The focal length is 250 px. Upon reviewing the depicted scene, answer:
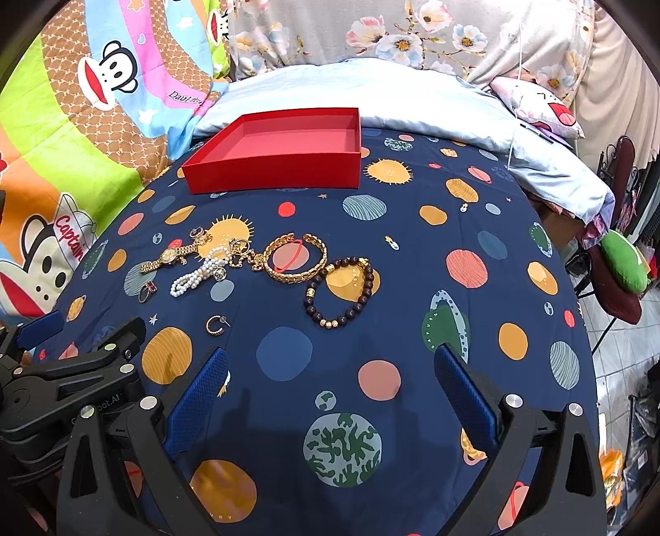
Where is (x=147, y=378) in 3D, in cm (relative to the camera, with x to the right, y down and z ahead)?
(-15.4, 8.4, 16.1)

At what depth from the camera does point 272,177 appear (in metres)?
0.29

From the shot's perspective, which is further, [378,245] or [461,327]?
[378,245]

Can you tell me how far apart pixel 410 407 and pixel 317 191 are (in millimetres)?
255

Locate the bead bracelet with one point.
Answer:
[340, 290]

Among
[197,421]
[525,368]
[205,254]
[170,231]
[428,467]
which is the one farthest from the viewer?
[170,231]

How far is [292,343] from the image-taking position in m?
0.19

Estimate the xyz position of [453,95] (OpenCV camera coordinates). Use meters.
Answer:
(0.463, -0.692, 0.702)

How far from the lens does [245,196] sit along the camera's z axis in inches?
11.98

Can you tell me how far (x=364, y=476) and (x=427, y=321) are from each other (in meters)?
0.13

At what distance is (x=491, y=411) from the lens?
0.201 feet

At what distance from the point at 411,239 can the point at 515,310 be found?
0.421 ft

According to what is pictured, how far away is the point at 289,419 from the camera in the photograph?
15.0cm

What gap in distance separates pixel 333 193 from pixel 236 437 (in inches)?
10.70

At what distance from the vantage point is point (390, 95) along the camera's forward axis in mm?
570

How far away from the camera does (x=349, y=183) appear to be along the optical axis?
0.975ft

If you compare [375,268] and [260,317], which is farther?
[375,268]

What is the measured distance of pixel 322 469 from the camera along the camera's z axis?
12.9cm
